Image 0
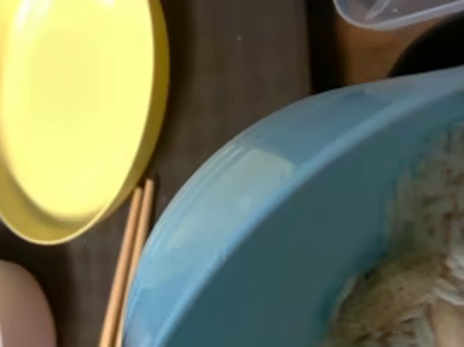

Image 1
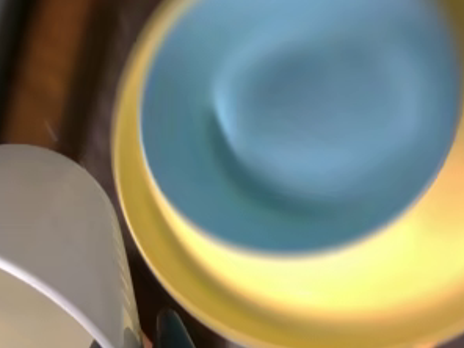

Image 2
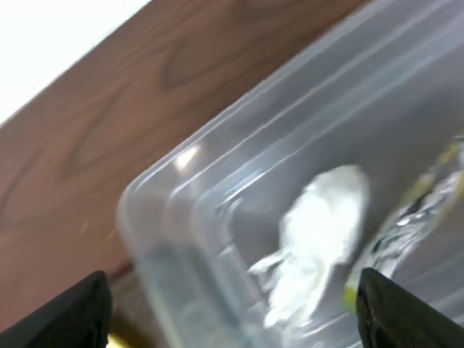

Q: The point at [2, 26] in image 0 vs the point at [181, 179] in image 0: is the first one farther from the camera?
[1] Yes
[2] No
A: 1
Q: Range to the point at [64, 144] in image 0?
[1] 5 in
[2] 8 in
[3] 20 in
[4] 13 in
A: 4
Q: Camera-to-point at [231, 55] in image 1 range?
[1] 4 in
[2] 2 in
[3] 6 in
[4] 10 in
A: 4
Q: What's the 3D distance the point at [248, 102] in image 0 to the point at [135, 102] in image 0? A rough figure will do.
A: 3 in
